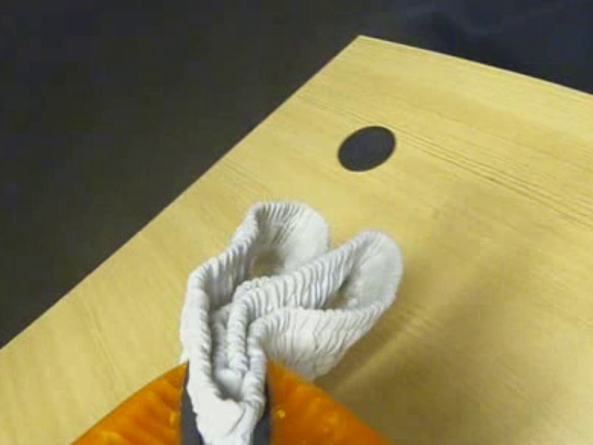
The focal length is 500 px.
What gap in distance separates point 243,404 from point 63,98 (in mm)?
388

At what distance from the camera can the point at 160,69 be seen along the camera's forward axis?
1.448ft

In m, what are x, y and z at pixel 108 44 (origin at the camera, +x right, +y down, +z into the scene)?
(-0.167, -0.181, 0.391)

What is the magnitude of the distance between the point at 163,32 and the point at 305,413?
0.417 meters

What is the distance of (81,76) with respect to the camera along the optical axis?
393 mm

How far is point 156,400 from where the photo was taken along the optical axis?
117 millimetres

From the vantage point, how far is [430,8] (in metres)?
0.623

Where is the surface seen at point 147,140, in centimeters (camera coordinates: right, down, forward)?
(-15.5, -9.5, 48.4)

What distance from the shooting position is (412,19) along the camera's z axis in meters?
0.619

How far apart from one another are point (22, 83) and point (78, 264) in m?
0.258

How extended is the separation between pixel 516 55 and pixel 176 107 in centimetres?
57.4

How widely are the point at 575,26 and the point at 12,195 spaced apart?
2.702 ft

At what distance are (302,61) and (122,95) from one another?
226 mm

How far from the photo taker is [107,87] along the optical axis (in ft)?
1.372

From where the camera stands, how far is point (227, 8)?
17.44 inches

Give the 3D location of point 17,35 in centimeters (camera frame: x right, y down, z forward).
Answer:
(-22.9, -17.3, 32.9)

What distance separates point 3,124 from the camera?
37.2 centimetres

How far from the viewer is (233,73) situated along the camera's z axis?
19.72 inches
